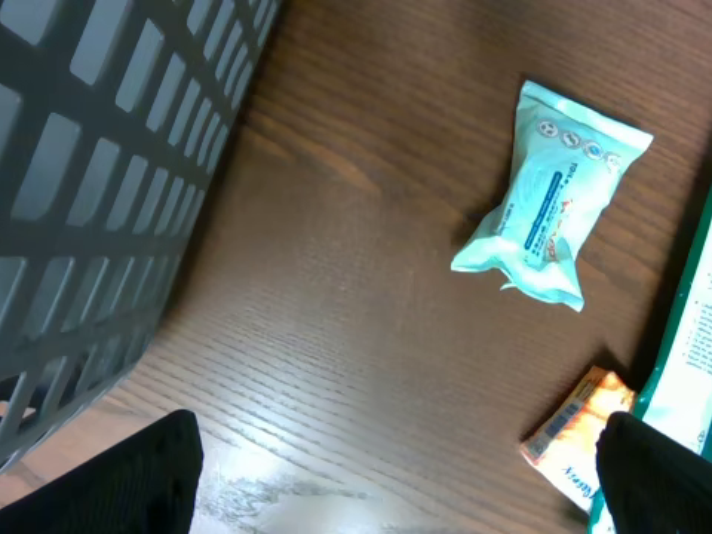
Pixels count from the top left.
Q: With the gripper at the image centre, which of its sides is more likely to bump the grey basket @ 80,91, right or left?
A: left
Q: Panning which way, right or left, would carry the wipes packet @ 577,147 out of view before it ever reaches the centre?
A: left
